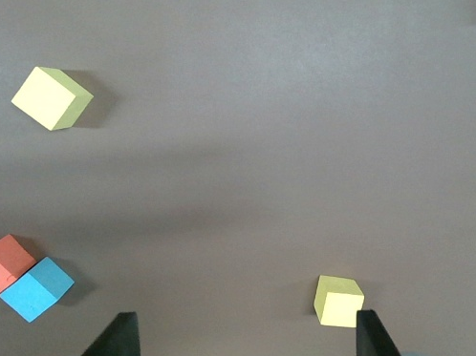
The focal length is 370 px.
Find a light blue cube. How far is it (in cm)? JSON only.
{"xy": [39, 288], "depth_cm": 54.3}
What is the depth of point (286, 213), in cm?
60.7
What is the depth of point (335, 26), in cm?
54.5
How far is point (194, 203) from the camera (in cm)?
59.1
